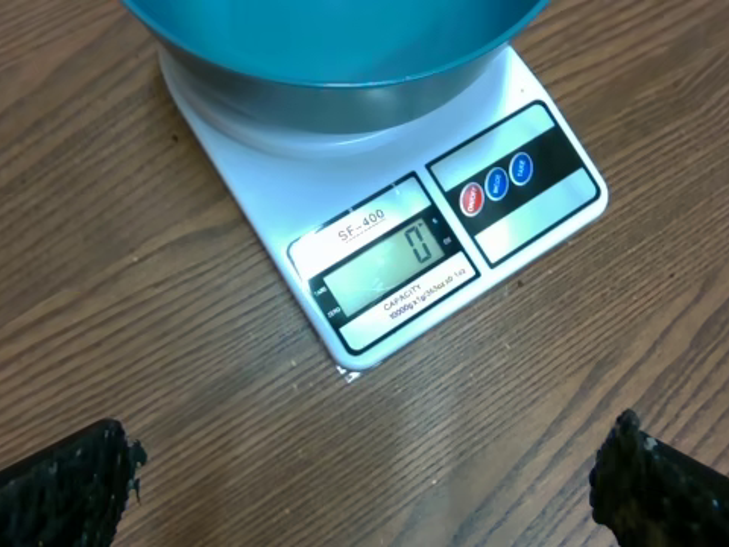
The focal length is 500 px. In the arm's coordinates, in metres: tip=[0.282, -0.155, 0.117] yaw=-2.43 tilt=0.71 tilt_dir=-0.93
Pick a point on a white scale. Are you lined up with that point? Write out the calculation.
White scale: at (400, 213)
Going straight down, the gripper lands at: (354, 423)
Offset right in the image ≈ 0.018 m
Offset up in the image ≈ 0.090 m
Image right, in the arm's axes = (cos(yaw), sin(yaw)) = (cos(-2.43), sin(-2.43)) = (-0.757, -0.653)
Image up, in the arm's axes = (-sin(yaw), cos(yaw)) = (0.653, -0.757)
Move = offset right × image right + offset up × image up = 0.018 × (-0.757, -0.653) + 0.090 × (0.653, -0.757) = (0.045, -0.080) m
Goal = tip + move = (0.282, -0.155) + (0.045, -0.080) = (0.327, -0.235) m
Length of the move = √(0.045² + (-0.080)²) = 0.092 m
Lined up (within 0.02 m)? 0.092 ≥ 0.02, so no
